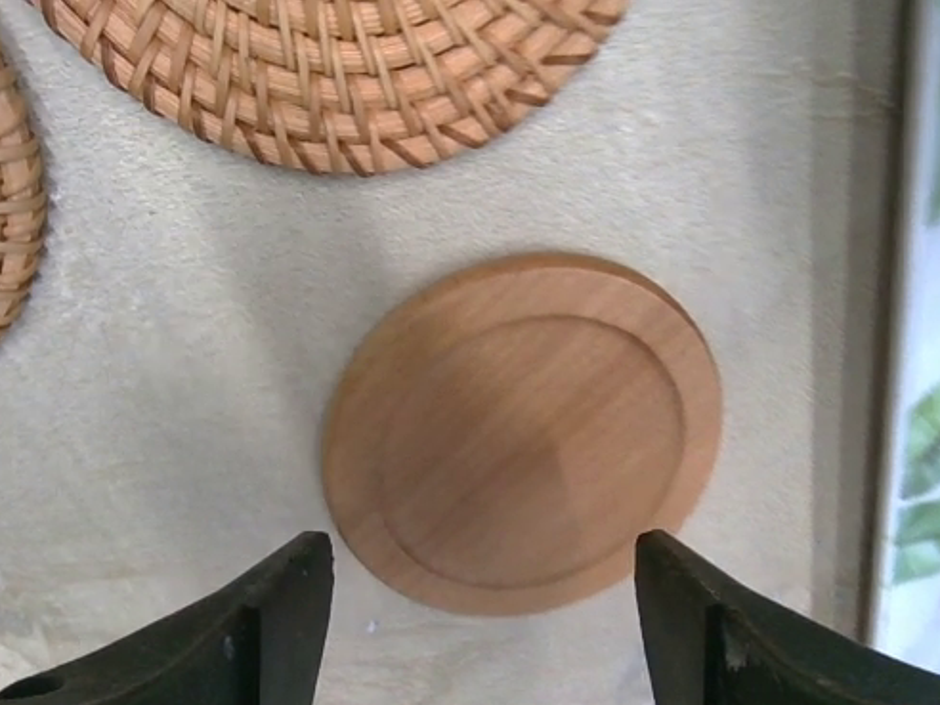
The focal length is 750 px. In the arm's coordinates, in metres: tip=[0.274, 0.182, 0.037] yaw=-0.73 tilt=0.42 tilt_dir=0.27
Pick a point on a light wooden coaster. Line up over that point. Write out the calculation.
Light wooden coaster: at (524, 421)
Spot straight below the gripper: (462, 492)
Gap right in the picture ≈ 0.014 m
Gap up in the picture ≈ 0.016 m
Picture right, in the arm's axes = (cos(yaw), sin(yaw)) = (cos(-0.73), sin(-0.73)) = (0.745, -0.667)
Picture up, in the arm's axes = (-sin(yaw), cos(yaw)) = (0.667, 0.745)
Move = gap right × picture right + gap up × picture up = 0.014 × (0.745, -0.667) + 0.016 × (0.667, 0.745) = (0.021, 0.003) m
Goal = tip + move = (0.274, 0.182) + (0.021, 0.003) = (0.295, 0.185) m
Length of the move = √(0.021² + 0.003²) = 0.021 m
Lined up already (within 0.02 m)? 0.021 ≥ 0.02, so no
